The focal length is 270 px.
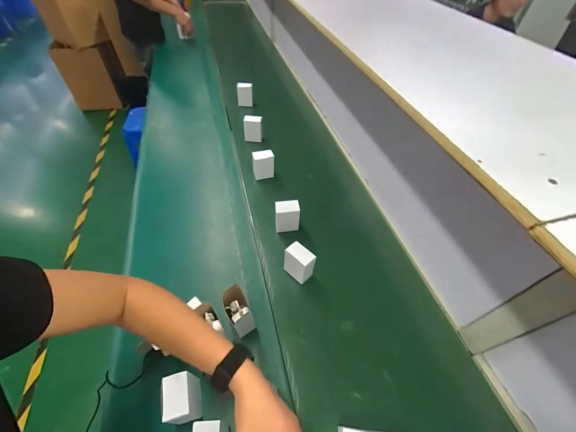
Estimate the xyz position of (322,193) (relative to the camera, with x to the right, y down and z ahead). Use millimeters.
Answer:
(135, -88, 1053)

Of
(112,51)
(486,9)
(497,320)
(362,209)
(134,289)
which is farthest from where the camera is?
(112,51)

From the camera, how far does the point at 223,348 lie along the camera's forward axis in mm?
339

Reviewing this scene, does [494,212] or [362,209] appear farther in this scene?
[494,212]

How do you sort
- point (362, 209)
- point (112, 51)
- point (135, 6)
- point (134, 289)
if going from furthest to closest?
point (112, 51), point (135, 6), point (362, 209), point (134, 289)

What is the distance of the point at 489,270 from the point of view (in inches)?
44.03

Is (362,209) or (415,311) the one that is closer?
(415,311)

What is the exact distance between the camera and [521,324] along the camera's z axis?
1.563ft

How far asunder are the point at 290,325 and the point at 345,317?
0.135m

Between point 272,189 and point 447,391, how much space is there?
81.0cm

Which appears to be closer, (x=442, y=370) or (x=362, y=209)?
(x=442, y=370)

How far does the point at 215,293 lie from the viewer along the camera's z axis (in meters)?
0.704

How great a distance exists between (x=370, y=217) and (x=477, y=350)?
0.525m

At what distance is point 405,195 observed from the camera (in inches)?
90.20

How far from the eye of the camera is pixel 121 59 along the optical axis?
2199mm

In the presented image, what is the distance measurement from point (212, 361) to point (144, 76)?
98.85 inches

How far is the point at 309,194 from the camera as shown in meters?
1.066

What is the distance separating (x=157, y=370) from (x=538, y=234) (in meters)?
0.666

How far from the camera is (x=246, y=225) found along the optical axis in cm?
80.4

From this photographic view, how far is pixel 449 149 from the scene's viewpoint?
321mm

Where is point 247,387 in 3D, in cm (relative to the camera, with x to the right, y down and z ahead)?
(-4.7, 20.1, 31.5)

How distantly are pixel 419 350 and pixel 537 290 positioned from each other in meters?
0.353

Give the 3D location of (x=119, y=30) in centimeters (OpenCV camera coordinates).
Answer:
(-126.3, -139.5, 201.1)
